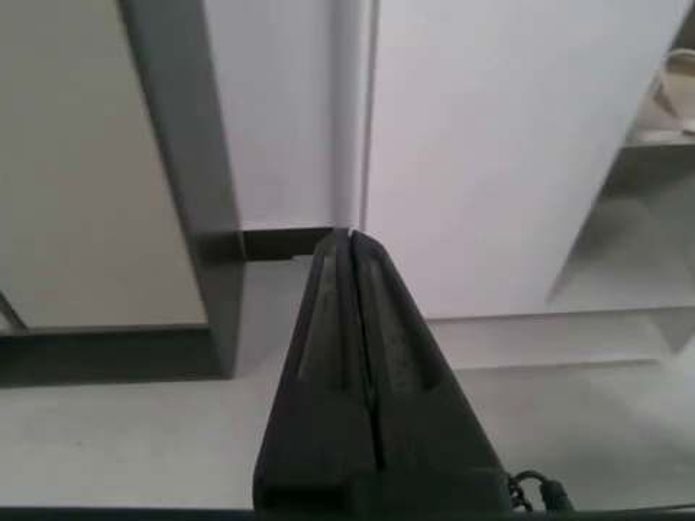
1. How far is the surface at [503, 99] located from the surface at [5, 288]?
21.5 in.
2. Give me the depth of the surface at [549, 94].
15.8 in.
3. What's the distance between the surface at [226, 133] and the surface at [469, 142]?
15.6 in.
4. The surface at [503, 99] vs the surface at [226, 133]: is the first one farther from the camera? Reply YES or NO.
NO.
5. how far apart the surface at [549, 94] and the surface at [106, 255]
17.5 in.
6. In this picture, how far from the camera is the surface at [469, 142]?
16.8 in.
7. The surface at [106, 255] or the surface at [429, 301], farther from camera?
The surface at [429, 301].
